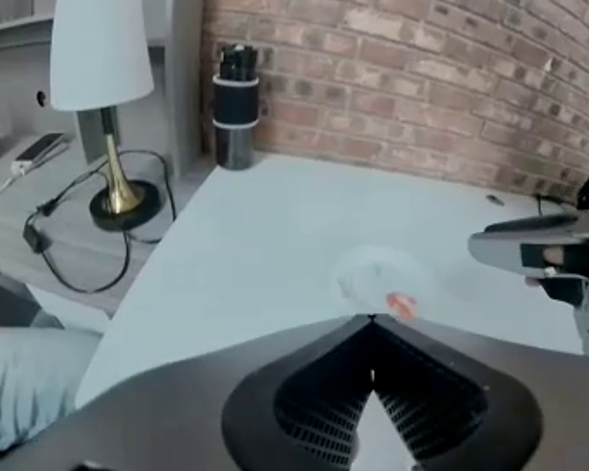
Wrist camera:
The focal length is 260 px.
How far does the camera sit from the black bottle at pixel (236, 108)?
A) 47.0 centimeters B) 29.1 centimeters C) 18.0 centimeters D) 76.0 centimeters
A)
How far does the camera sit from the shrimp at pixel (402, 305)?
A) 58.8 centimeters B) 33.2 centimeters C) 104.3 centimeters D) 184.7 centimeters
B)
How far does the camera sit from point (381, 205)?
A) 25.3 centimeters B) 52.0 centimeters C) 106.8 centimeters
B)
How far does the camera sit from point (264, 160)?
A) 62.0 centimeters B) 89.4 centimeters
A)
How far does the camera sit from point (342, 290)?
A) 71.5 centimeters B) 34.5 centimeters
B)
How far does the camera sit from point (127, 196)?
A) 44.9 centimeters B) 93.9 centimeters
A)
